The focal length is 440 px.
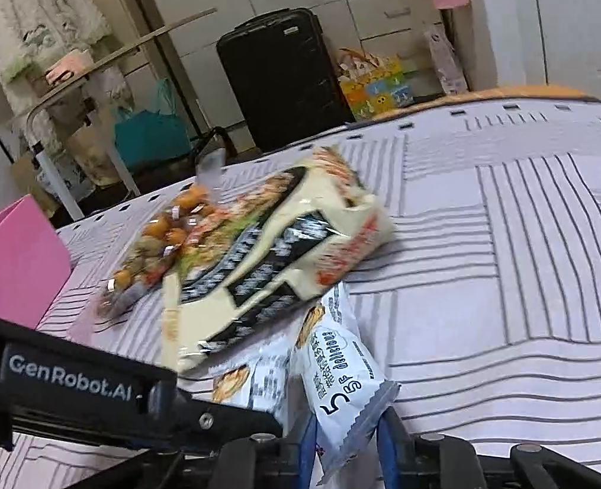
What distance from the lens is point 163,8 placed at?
4.843 feet

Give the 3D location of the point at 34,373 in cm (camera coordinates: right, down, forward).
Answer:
(-6.9, 2.9, 9.5)

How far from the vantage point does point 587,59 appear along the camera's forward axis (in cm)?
94.6

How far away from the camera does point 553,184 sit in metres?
0.27

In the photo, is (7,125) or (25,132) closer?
(25,132)

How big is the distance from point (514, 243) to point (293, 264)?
5.02 inches

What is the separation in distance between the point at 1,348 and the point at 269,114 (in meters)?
1.55

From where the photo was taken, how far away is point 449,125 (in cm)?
39.4

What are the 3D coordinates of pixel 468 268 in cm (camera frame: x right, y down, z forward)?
(9.3, 1.2, 23.3)

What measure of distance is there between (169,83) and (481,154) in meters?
1.51

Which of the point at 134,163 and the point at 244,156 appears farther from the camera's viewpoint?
the point at 244,156

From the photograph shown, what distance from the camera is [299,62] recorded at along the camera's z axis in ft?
4.73

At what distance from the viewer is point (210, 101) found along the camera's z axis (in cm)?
170.4

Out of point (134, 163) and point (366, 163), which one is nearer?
point (366, 163)

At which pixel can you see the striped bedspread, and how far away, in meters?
[588, 277], 0.196 meters

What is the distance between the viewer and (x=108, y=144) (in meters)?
1.34

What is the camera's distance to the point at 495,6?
3.097ft

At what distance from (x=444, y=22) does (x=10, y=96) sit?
1596mm
